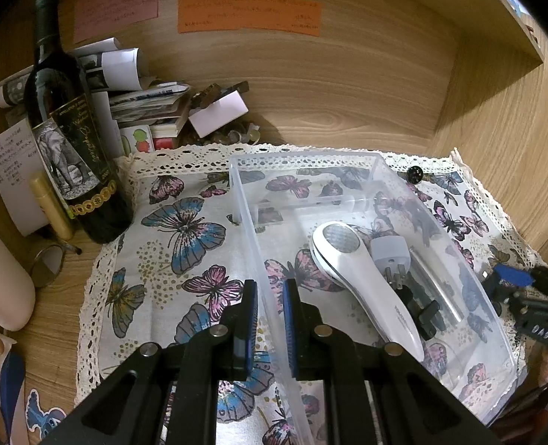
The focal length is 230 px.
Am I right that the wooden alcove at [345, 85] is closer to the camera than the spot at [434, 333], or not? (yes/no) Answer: No.
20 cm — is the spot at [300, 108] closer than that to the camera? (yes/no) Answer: No.
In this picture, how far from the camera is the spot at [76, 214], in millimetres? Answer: 174 mm.
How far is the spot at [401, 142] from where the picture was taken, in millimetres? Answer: 422 mm.
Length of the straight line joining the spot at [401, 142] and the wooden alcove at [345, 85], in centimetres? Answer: 19.4 cm.
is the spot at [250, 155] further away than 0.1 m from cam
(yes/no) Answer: Yes.
